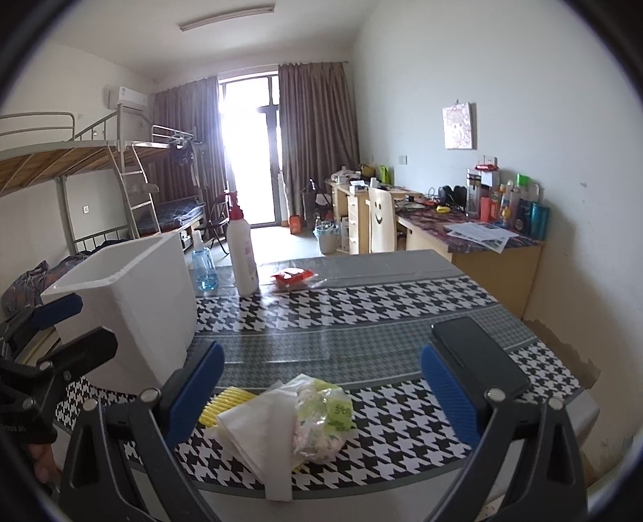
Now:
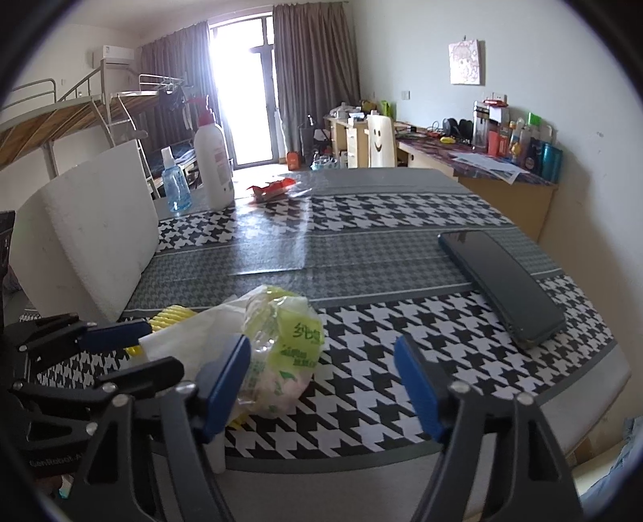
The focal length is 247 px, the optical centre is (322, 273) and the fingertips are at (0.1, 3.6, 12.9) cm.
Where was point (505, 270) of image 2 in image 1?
[483, 351]
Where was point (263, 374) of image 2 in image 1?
[320, 437]
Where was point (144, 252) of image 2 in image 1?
[188, 333]
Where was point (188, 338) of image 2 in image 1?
[255, 414]
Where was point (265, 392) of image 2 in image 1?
[322, 447]
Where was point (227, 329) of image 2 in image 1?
[285, 408]
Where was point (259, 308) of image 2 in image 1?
[310, 395]
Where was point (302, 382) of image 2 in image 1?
[342, 440]
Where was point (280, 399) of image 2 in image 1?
[330, 451]
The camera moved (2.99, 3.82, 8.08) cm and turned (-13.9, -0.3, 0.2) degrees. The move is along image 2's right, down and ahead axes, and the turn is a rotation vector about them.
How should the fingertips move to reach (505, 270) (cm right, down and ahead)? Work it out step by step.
In image 1: (483, 351)
Lens distortion: noticeable, but triangulation still works here
Without the rotation = (483, 351) rotated by (13.9, 0.3, -0.2) degrees = (478, 288)
Disparity in x = 478 - 505 = -27 px
Pixels from centre = 478 - 322 = 156 px
Depth = (focal length * move right - pixels from centre * move ahead) / disparity = (247 * 2.99 - 156 * 8.08) / (-27) = (738.53 - 1260.48) / (-27) = -521.95 / (-27) = 19.3 cm
Right of the camera: about 17.9 cm
Down from the camera: about -0.3 cm
Offset = (right, down, depth) - fingertips = (17.9, -0.3, 19.3) - (0.1, 3.6, 12.9) = (17.8, -3.9, 6.4) cm
If I closed now, would that point be between the fingertips? no
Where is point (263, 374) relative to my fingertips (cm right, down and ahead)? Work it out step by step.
In image 1: (320, 437)
Lens distortion: noticeable, but triangulation still works here
Without the rotation = (320, 437) rotated by (13.9, 0.3, -0.2) degrees = (322, 361)
Disparity in x = 322 - 263 = 59 px
Pixels from centre = 322 - 322 = 0 px
Depth = (focal length * move right - pixels from centre * move ahead) / disparity = (247 * 2.99 - 0 * 8.08) / 59 = (738.53 - 0) / 59 = 738.53 / 59 = 12.5 cm
Right of the camera: about -3.2 cm
Down from the camera: about 5.5 cm
Offset = (right, down, depth) - fingertips = (-3.2, 5.5, 12.5) - (0.1, 3.6, 12.9) = (-3.3, 1.9, -0.4) cm
If I closed now, would that point be between the fingertips? maybe
